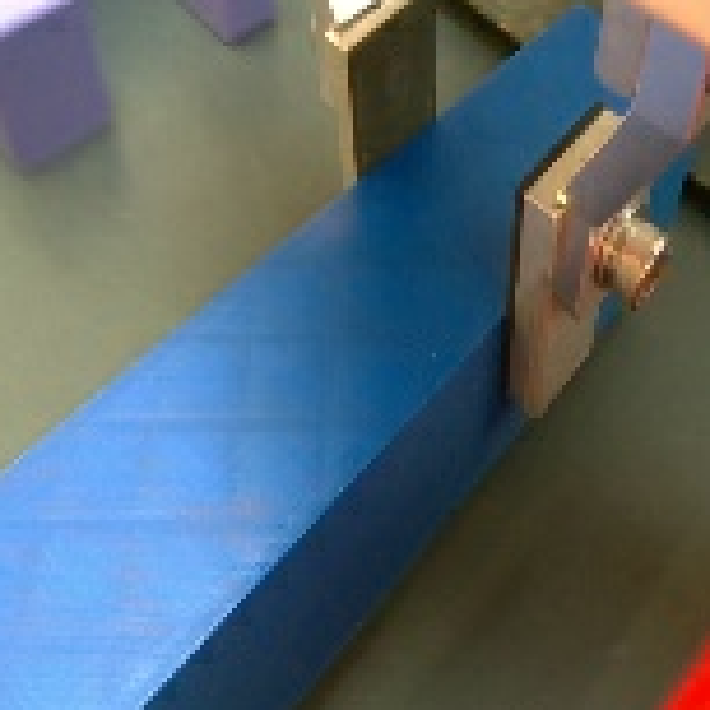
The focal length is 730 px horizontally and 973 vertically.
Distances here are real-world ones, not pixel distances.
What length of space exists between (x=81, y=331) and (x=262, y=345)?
86mm

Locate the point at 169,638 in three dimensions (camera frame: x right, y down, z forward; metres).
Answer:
(-0.024, 0.027, 0.093)

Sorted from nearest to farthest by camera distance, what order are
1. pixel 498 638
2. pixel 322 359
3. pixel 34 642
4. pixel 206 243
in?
1. pixel 34 642
2. pixel 322 359
3. pixel 498 638
4. pixel 206 243

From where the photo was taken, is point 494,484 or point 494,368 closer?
point 494,368

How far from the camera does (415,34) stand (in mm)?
141

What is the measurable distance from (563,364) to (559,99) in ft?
0.160

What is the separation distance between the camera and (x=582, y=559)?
6.14 inches

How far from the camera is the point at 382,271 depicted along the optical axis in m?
0.128

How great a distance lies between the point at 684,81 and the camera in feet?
0.301

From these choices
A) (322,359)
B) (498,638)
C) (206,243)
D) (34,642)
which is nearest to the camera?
(34,642)

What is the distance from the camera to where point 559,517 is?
161mm

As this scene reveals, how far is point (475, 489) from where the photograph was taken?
0.165 meters

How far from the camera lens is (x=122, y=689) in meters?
0.089

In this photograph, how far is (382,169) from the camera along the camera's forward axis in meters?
0.143

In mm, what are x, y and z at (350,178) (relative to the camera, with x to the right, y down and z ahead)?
(-1, -26, 150)

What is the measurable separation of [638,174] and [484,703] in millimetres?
82

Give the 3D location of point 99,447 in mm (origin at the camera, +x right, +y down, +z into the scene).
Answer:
(-37, 10, 110)

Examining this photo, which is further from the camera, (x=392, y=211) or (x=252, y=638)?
(x=392, y=211)

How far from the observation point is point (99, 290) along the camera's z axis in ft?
0.638

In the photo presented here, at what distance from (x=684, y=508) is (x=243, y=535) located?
0.112 m

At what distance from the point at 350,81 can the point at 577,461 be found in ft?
0.278

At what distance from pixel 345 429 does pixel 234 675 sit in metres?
0.031

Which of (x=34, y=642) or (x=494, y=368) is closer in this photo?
(x=34, y=642)
